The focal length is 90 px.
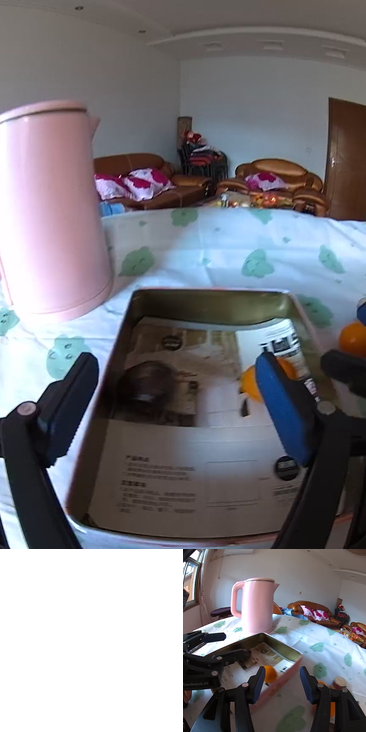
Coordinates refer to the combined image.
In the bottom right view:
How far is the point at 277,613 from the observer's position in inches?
48.51

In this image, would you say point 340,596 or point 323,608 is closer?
point 323,608

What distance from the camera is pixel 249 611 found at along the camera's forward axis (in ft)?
1.005

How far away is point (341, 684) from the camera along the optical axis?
0.414 ft

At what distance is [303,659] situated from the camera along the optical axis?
0.803 ft

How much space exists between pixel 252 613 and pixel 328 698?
327mm

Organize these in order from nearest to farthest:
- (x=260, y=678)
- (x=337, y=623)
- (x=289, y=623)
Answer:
(x=260, y=678)
(x=289, y=623)
(x=337, y=623)

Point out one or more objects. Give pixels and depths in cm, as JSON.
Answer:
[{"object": "orange", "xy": [270, 674], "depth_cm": 15.2}]

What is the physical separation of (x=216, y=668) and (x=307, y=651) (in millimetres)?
269

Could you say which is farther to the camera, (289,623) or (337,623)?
(337,623)

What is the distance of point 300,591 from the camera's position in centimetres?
246.4

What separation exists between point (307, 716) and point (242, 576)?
2605mm

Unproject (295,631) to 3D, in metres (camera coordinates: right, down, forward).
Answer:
(0.091, -0.041, 0.369)

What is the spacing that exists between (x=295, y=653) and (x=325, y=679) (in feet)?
0.352

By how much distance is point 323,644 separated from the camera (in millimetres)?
305

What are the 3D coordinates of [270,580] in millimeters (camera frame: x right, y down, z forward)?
(-20, -219, 260)

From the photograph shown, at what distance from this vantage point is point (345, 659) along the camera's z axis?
0.244 m

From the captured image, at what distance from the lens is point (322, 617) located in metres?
2.353
